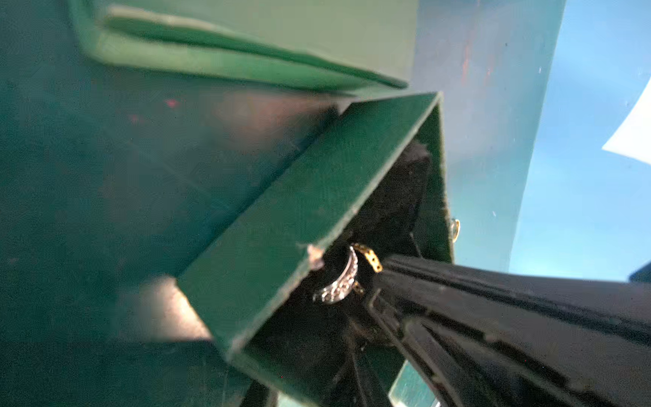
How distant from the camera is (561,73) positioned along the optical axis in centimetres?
37.0

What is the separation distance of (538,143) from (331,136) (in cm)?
45.8

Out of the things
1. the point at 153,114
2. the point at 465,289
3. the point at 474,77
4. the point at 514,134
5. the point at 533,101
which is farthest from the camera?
the point at 533,101

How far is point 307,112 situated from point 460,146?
0.143 meters

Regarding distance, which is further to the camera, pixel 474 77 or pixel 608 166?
pixel 608 166

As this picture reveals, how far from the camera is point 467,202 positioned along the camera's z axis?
0.220 metres

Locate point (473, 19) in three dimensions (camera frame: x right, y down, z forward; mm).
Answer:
(86, -100, 153)

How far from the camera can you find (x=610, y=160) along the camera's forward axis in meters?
0.380

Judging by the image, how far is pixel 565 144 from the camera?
1.288ft

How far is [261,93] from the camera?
67 mm

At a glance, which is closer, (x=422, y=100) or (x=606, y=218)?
(x=422, y=100)

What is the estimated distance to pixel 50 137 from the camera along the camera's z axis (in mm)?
41

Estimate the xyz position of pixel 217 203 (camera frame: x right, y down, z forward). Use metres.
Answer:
(-0.028, 0.000, 0.064)

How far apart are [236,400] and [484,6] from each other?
22.8 cm

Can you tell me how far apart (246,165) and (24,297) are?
4.9cm

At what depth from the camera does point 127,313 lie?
54 millimetres

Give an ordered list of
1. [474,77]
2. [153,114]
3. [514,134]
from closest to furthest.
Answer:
1. [153,114]
2. [474,77]
3. [514,134]

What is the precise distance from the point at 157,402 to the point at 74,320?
31 millimetres

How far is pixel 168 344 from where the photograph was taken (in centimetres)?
6.2

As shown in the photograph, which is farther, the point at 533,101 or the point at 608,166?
the point at 608,166

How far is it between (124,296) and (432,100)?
0.091m

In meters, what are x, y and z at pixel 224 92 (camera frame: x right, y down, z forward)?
(-0.025, -0.025, 0.060)

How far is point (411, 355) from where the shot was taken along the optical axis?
8.3cm
